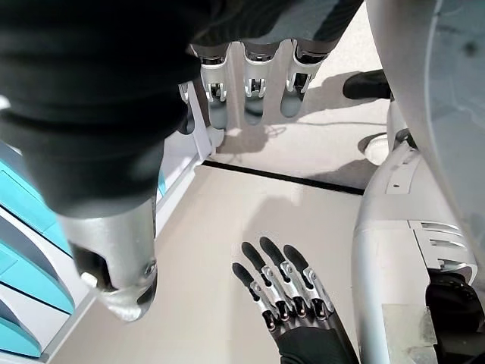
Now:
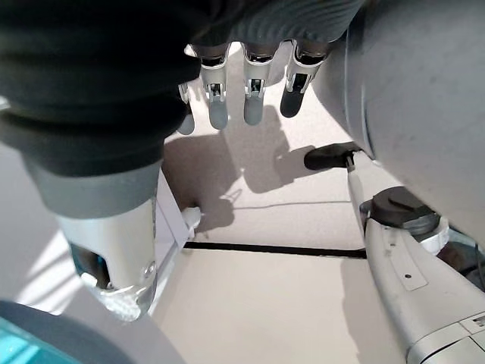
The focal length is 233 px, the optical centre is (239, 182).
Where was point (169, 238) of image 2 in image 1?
[192, 150]
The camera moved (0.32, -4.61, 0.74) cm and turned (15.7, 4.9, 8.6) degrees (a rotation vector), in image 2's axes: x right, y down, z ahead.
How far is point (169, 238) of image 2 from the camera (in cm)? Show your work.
Match in image 1: (192, 150)
Lens distortion: small
With the camera's turn undone = (192, 150) rotated by (-15.7, -4.9, -8.6) degrees = (171, 223)
Disparity in y = 223 - 238 = -15 px
Pixels from centre = 223 - 182 = 41 px
Depth = (focal length * move down - pixels from centre * move ahead) / disparity = (233 * (-4.61) - 41 * 0.74) / (-15) = (-1074.13 - 30.34) / (-15) = -1104.47 / (-15) = 73.6 cm
